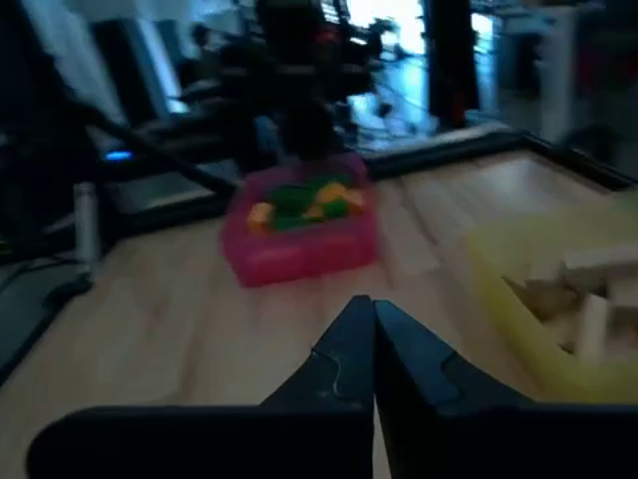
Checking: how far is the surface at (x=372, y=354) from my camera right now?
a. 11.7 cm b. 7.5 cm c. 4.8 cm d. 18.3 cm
b
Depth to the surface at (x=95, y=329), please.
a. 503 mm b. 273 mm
a
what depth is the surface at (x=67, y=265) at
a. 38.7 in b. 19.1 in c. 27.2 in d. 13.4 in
c
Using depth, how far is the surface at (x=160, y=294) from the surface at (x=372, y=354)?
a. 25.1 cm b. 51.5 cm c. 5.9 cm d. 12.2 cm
b
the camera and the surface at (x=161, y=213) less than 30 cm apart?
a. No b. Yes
a
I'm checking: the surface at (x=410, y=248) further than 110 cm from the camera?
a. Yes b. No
b
